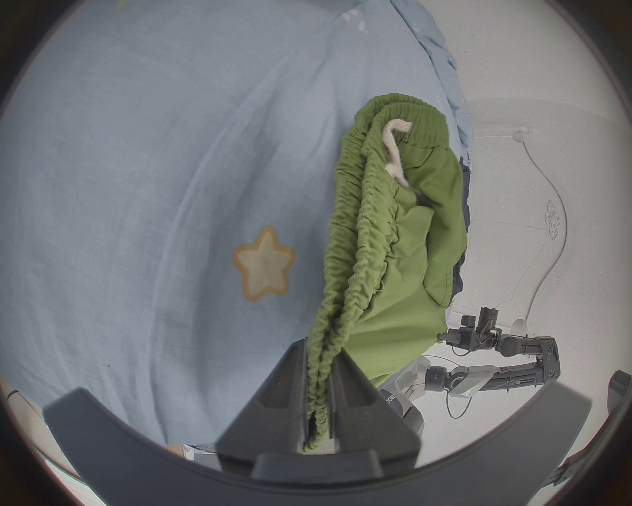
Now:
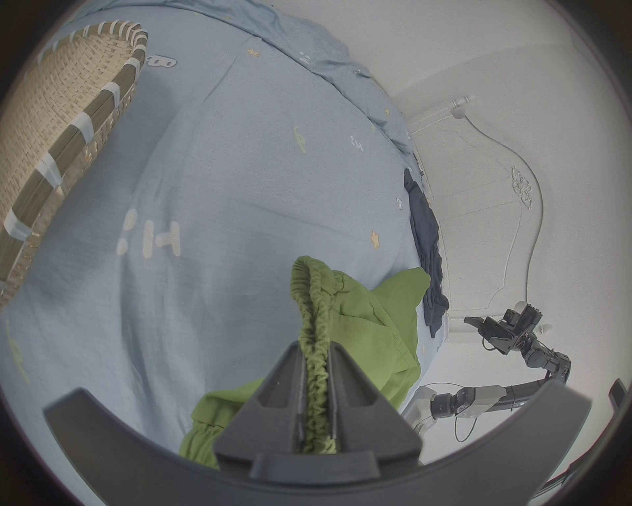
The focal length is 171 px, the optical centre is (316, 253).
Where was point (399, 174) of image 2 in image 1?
[457, 153]
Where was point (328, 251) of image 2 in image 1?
hidden
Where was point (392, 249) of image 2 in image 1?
hidden
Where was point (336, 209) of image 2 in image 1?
hidden
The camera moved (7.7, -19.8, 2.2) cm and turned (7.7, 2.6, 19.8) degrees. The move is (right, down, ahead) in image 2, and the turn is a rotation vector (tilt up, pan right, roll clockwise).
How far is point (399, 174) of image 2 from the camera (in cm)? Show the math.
In image 1: (457, 153)
Lens distortion: too large to triangulate
Depth ≈ 55.6 cm
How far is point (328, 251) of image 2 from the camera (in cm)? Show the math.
In image 1: hidden, so can't triangulate
Depth ≈ 22.7 cm
